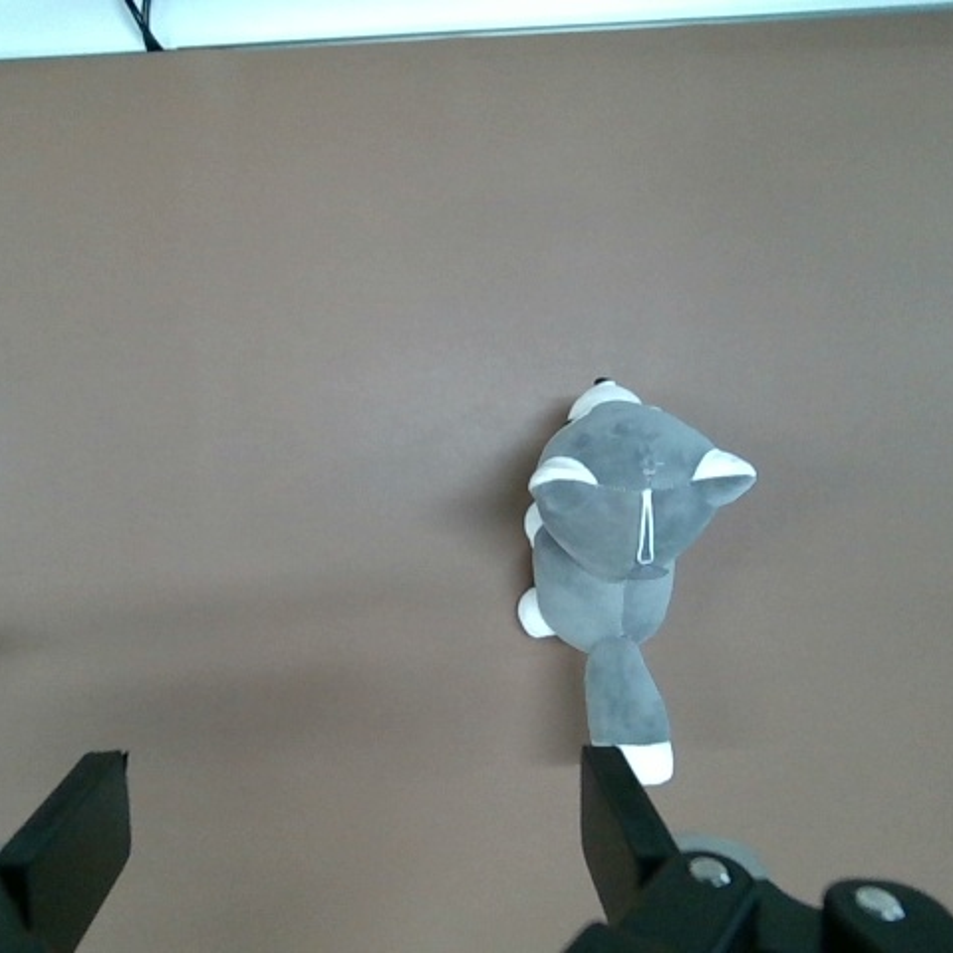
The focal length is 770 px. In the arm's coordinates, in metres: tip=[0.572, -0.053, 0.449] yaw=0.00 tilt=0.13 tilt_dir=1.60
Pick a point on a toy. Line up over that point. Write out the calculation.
Toy: pixel (628, 485)
Going straight down, the gripper lands at: (389, 563)
Offset right in the image ≈ 0.149 m
Offset up in the image ≈ 0.059 m
Image right, in the arm's axes = (cos(yaw), sin(yaw)) = (cos(0.00), sin(0.00)) = (1.000, 0.000)
Image up, in the arm's axes = (-sin(yaw), cos(yaw)) = (0.000, 1.000)
Move = offset right × image right + offset up × image up = 0.149 × (1.000, 0.000) + 0.059 × (0.000, 1.000) = (0.149, 0.059) m
Goal = tip + move = (0.572, -0.053) + (0.149, 0.059) = (0.721, 0.006) m
Length of the move = √(0.149² + 0.059²) = 0.160 m
Lined up before the move (within 0.02 m)? 0.160 ≥ 0.02, so no
